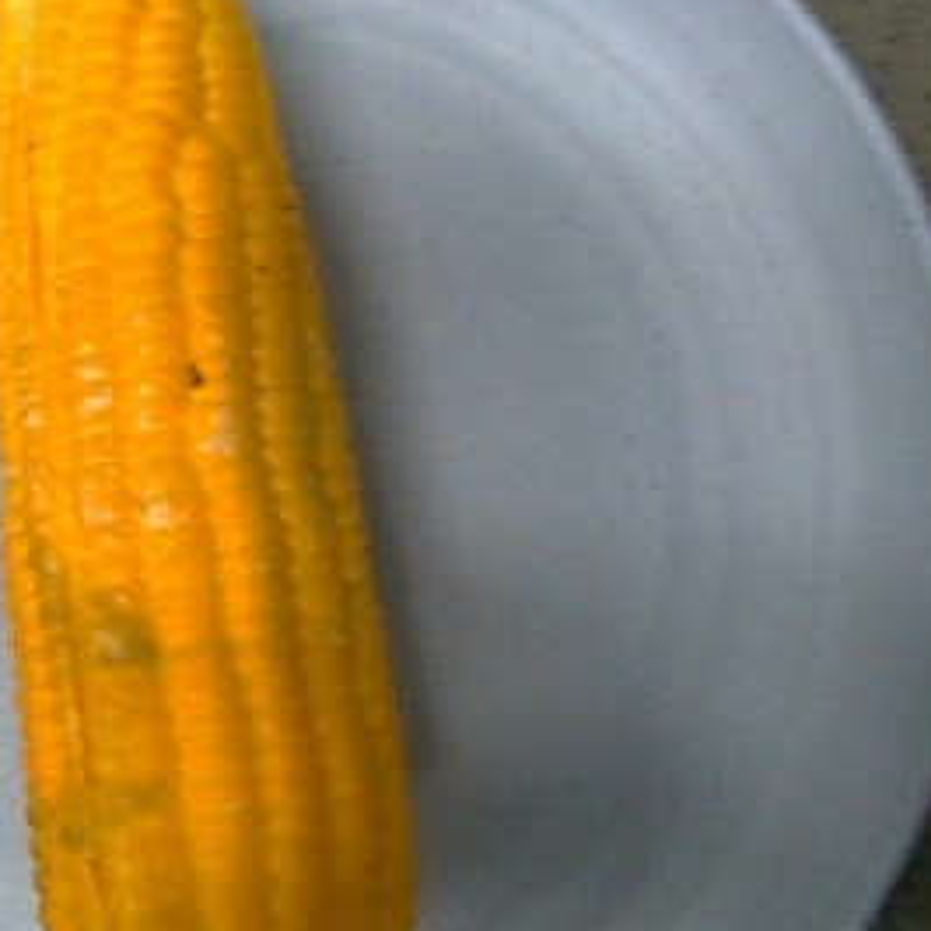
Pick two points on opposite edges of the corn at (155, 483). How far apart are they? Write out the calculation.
Actual size: about 4.5 cm
Opposite edges: (6, 499), (350, 463)
Apparent size = sqrt((350 - 6)^2 + (499 - 463)^2) = 346 px
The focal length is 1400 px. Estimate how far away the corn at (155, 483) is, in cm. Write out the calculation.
Depth = focal length * actual size / apparent size = 1400 * 4.5 / 346 = 18.2 cm
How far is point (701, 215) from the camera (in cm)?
21.0
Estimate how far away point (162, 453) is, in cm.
17.1
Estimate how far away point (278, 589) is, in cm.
17.2
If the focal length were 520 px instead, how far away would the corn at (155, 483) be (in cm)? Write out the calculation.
Depth = focal length * actual size / apparent size = 520 * 4.5 / 346 = 6.8 cm
